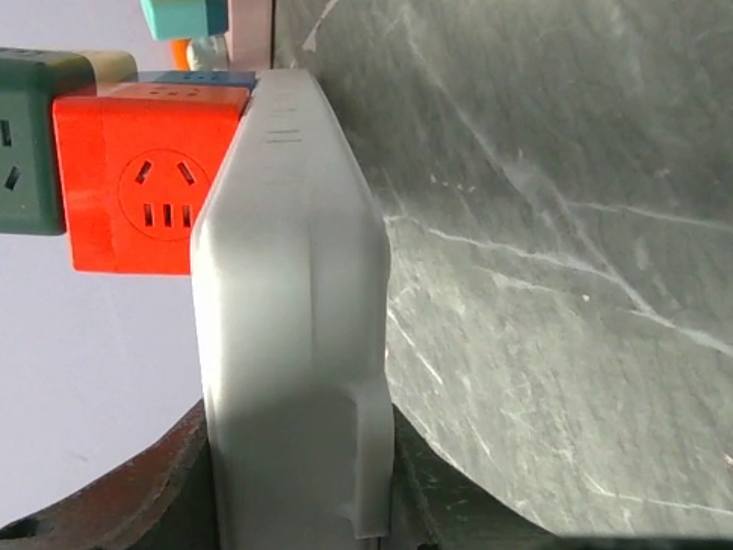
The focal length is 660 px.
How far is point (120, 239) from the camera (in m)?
0.23
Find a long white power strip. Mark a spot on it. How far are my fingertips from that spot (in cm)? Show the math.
Where the fingertips would meet: pixel (310, 413), depth ≈ 14.9 cm
Long white power strip: pixel (292, 257), depth ≈ 9.9 cm
Ahead = object depth - fingertip depth = 9.9 - 14.9 = -5.0 cm
Right of the fingertips ≈ -0.1 cm
Down from the fingertips ≈ -2.9 cm
Total distance = sqrt(ahead^2 + right^2 + down^2) = sqrt((-5.0)^2 + (-0.1)^2 + (-2.9)^2) = 5.8 cm
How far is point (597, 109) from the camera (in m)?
0.18
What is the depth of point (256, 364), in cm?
10.5
